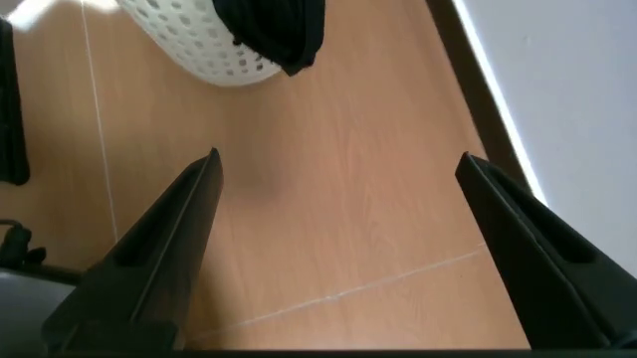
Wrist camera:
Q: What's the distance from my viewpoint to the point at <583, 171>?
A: Roughly 52.5 centimetres.
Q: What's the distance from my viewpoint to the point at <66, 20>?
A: Roughly 76.7 centimetres.
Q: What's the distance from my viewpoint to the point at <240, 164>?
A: Roughly 70.6 centimetres.
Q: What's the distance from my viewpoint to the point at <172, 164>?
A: Roughly 70.0 centimetres.
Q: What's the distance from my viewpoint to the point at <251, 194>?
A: Roughly 69.2 centimetres.
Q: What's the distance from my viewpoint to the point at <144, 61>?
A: Roughly 75.2 centimetres.
